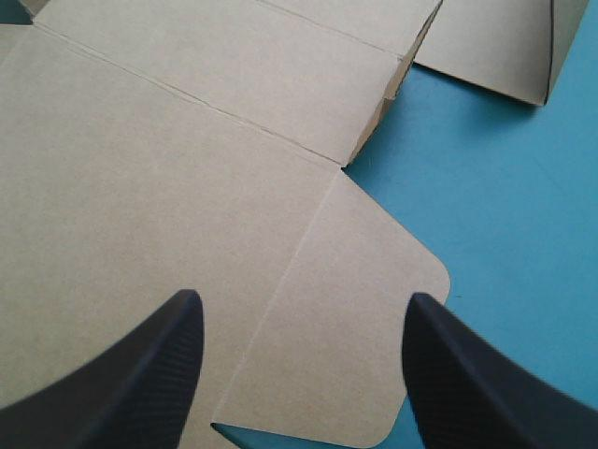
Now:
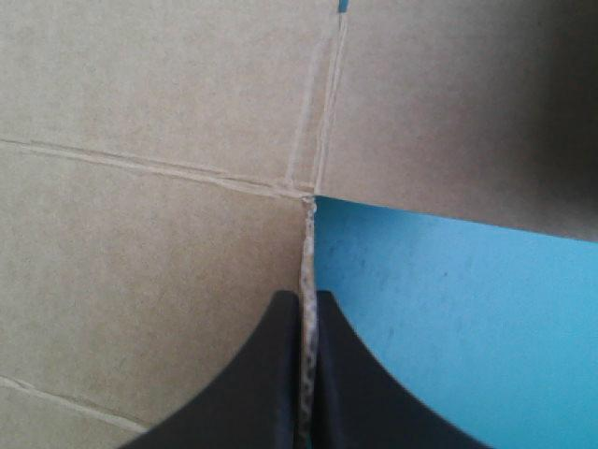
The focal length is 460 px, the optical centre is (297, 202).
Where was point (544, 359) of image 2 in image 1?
[595, 53]
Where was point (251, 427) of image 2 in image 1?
on the gripper
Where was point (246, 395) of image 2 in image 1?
on the gripper
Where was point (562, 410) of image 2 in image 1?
out of view
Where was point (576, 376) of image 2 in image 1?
out of view
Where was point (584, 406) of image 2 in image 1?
out of view
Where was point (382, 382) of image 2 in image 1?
on the gripper
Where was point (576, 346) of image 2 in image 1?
out of view
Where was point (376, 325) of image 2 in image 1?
[459, 48]
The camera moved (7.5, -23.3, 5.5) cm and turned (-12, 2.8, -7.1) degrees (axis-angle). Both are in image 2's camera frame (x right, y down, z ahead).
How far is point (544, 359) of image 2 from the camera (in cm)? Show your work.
In image 1: (595, 53)
Lens distortion: small
Corrected for the turn = (595, 53) rotated by (12, -2.8, 7.1) degrees = (611, -15)
Shift in y = -15 - 359 = -374 px
Pixels from centre = -15 - 202 = -217 px
Depth = (focal length * move down - pixels from centre * move ahead) / shift = (460 * (-23.3) - (-217) * 5.5) / (-374) = (-10718 - (-1193.5)) / (-374) = -9524.5 / (-374) = 25.5 cm
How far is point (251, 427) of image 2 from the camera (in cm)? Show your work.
In image 1: it moves with the camera, so can't triangulate
Depth by eye ≈ 6.4 cm
